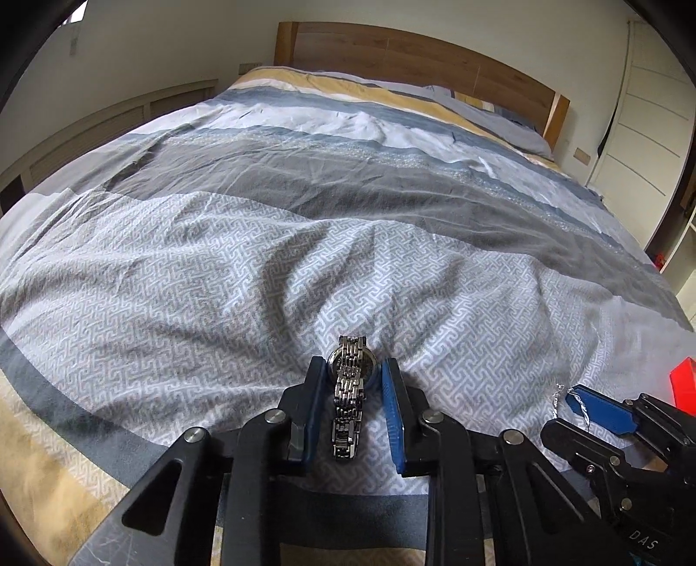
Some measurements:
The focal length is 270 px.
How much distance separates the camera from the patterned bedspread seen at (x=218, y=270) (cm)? Approximately 13 centimetres
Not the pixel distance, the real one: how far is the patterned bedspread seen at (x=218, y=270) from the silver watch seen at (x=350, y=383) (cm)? Approximately 9 centimetres
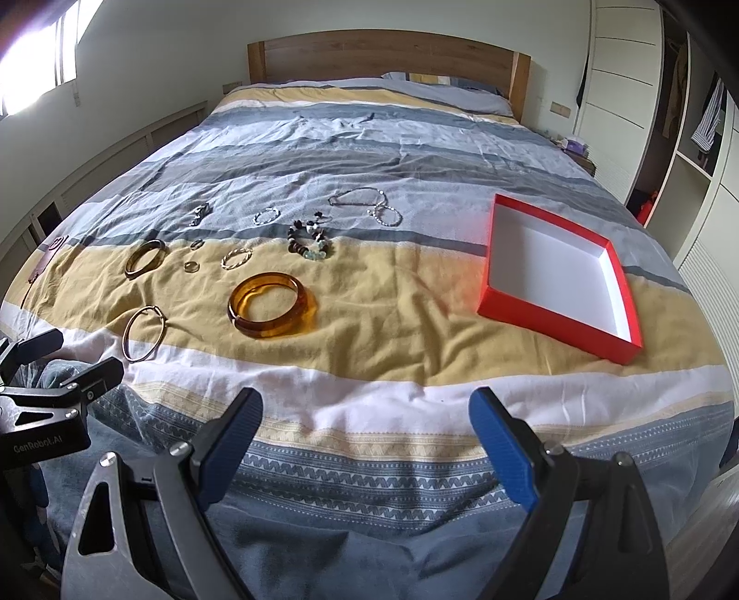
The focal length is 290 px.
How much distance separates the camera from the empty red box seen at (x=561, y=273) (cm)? Approximately 31 centimetres
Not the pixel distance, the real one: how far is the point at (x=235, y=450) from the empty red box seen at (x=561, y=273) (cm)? Approximately 39 centimetres
